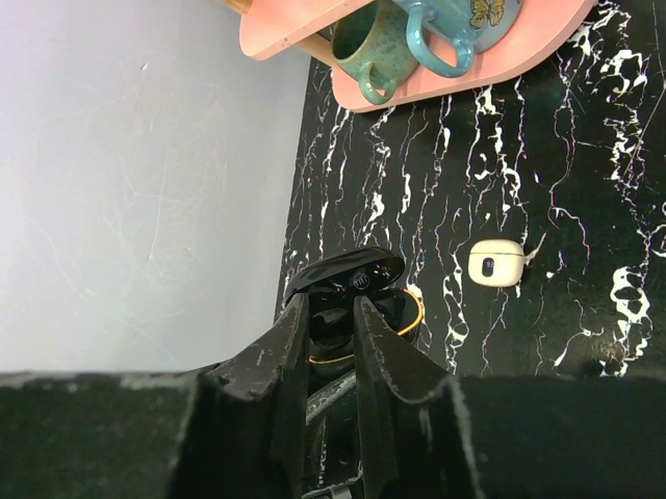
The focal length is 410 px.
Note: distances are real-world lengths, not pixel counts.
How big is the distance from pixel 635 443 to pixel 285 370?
2.76 inches

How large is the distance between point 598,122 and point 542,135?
0.049 metres

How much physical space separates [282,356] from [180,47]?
73.6cm

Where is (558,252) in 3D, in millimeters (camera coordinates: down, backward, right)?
(-2, -361, 197)

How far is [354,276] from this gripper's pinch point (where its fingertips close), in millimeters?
23

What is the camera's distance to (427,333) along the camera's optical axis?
1.501 feet

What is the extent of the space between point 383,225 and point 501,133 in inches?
7.24

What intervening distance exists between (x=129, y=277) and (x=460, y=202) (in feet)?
1.637

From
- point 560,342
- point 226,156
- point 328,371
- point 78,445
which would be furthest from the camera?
point 226,156

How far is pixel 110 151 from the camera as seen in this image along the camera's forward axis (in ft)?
2.009

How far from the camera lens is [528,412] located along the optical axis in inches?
1.24

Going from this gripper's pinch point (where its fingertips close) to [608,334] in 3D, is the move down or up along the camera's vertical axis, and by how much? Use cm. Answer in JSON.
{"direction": "down", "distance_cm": 4.4}

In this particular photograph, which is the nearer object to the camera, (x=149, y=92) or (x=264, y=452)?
(x=264, y=452)

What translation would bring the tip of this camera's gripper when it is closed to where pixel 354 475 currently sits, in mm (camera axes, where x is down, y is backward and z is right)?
(93, -56, 11)

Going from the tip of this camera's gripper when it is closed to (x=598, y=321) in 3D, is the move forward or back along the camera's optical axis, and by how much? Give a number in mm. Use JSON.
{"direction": "forward", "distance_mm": 177}

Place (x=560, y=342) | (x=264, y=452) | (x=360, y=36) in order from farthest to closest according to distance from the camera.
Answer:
(x=360, y=36), (x=560, y=342), (x=264, y=452)

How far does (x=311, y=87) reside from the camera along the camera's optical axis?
766mm

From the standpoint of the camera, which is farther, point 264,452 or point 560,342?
point 560,342

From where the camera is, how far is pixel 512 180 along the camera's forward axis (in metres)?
0.409

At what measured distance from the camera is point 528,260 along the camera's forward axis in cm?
38.2

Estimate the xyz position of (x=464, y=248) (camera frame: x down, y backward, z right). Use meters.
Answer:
(-0.005, -0.440, 0.138)

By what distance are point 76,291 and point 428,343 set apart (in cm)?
49.8

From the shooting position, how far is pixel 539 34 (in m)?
0.382

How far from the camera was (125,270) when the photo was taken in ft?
2.044

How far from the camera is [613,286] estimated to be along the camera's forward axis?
32.3 cm

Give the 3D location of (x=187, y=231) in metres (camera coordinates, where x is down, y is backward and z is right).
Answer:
(-0.038, -0.682, -0.250)
